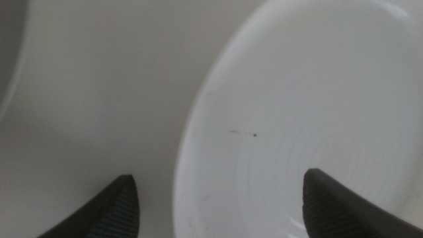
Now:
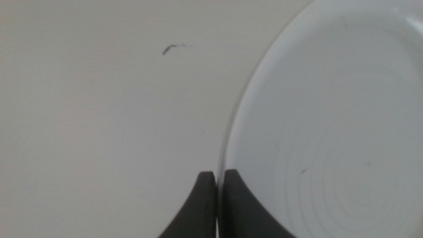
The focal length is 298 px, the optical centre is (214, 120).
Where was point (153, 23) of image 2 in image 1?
out of view
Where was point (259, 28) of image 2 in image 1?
out of view
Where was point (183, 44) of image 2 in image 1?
out of view
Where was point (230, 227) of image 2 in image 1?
on the gripper
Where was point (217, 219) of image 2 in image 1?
on the gripper
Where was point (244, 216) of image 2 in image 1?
on the gripper
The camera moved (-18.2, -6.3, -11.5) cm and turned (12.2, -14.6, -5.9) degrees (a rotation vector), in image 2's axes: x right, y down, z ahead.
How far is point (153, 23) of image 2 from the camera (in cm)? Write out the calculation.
Match in image 1: out of view, so can't triangulate
Estimated depth ≈ 20.5 cm
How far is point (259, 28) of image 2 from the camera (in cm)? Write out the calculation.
Match in image 1: out of view, so can't triangulate
Estimated depth ≈ 21.6 cm
